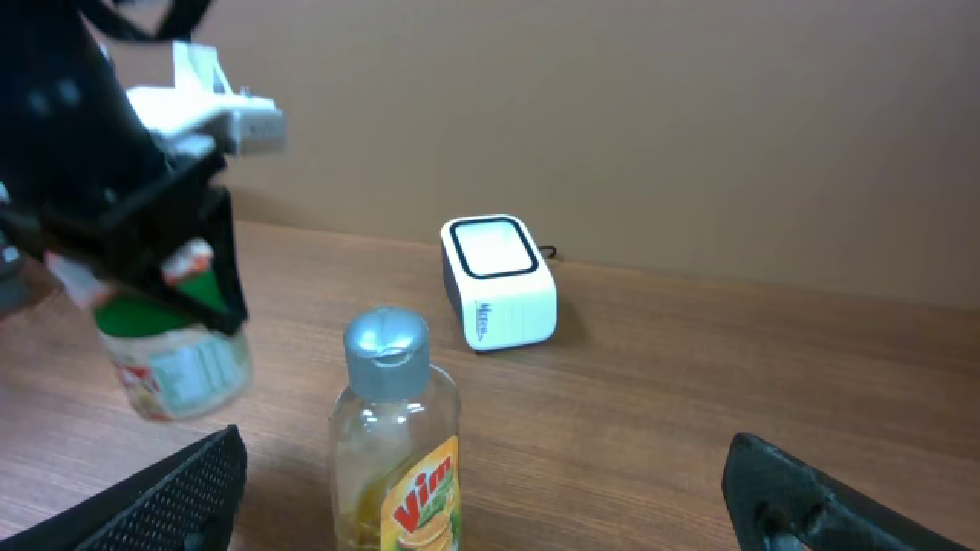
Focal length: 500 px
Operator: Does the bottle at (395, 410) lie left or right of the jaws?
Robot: left
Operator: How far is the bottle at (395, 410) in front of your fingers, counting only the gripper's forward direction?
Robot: 7 centimetres
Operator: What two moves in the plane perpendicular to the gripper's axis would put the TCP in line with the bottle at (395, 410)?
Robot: left: 3 centimetres, down: 5 centimetres
